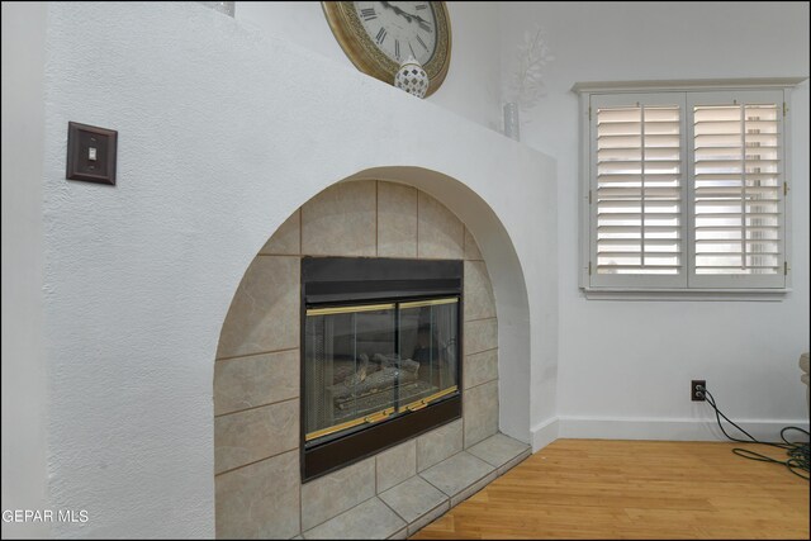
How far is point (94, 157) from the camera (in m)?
0.639
